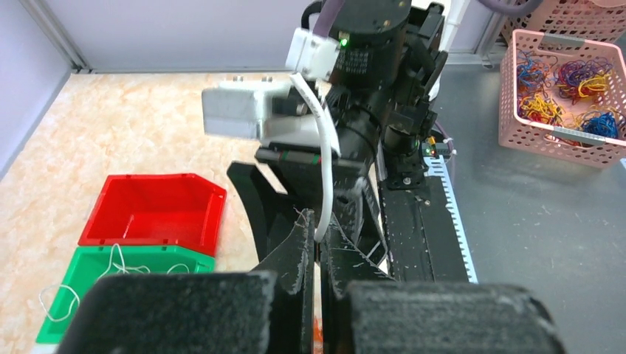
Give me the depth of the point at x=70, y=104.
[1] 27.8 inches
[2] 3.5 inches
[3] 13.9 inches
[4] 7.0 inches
[1] 27.8 inches
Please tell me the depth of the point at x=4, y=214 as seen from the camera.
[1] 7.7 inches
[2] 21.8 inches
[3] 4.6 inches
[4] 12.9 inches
[2] 21.8 inches
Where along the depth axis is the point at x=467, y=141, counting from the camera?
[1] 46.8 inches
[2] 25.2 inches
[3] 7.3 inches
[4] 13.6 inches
[2] 25.2 inches
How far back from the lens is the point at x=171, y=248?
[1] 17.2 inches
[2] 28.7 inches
[1] 17.2 inches
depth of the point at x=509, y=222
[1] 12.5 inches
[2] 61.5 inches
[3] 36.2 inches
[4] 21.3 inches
[4] 21.3 inches
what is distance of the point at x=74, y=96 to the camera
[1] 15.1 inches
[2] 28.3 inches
[2] 28.3 inches
